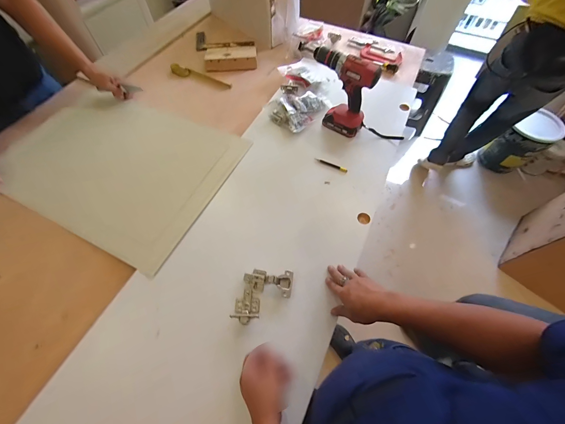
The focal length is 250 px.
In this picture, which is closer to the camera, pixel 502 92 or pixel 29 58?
pixel 29 58

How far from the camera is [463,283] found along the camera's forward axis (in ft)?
4.974

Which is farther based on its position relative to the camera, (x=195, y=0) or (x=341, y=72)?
(x=195, y=0)

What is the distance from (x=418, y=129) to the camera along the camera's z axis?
1.878m

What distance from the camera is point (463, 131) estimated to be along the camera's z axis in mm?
1520

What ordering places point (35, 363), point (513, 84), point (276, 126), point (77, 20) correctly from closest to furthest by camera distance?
1. point (35, 363)
2. point (276, 126)
3. point (513, 84)
4. point (77, 20)

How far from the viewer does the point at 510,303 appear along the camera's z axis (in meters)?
0.707

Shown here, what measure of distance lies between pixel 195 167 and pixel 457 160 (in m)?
1.680

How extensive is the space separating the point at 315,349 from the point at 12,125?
126.6cm

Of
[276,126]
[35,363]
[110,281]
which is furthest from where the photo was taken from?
[276,126]

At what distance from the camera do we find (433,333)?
38.4 centimetres

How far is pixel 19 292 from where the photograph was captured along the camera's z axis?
0.578 m

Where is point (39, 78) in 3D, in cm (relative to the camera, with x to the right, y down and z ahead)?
(-86.2, -47.2, 88.5)

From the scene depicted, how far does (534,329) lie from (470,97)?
158.4cm

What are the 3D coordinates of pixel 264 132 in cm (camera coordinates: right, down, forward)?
(-5.8, -25.8, 81.3)

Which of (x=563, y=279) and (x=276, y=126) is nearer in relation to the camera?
(x=276, y=126)

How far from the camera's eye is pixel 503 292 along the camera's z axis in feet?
4.708

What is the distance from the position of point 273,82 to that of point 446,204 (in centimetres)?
133.9

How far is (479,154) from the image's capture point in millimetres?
1744

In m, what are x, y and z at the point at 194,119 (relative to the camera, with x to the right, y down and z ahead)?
(-0.294, -0.306, 0.829)

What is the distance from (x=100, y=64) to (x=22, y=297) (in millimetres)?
994

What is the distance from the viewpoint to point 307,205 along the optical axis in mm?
688

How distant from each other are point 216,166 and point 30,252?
51.7cm
